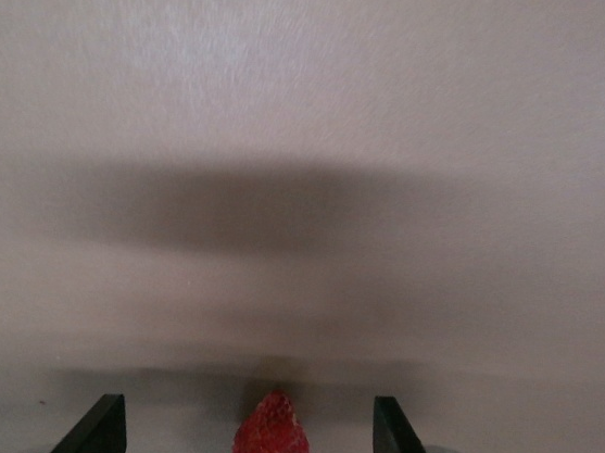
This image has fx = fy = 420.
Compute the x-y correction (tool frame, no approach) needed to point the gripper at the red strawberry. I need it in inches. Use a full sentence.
To line the gripper up with the red strawberry, it should move 0.3 inches to the right and 0.3 inches down.

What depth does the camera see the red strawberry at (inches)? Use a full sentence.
The distance between the lens and the red strawberry is 5.9 inches.

